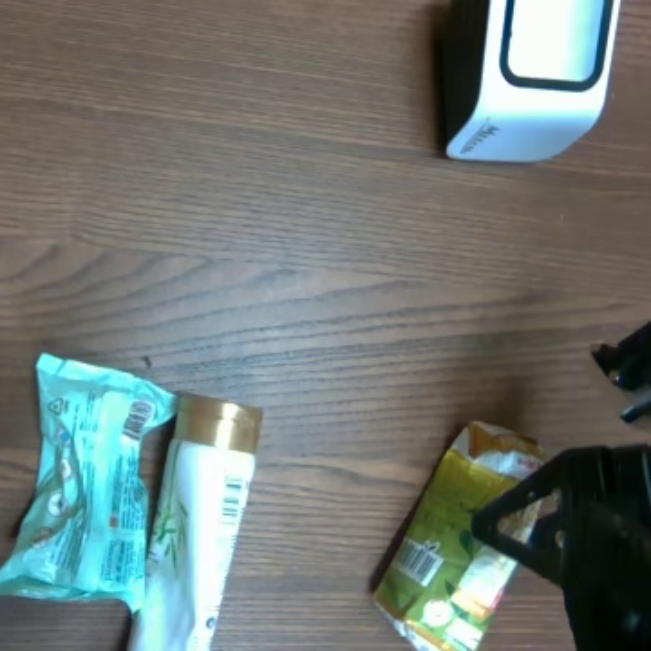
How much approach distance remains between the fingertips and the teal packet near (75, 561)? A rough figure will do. 15cm
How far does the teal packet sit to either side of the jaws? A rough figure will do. 9cm to the left
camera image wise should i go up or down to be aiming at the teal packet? down
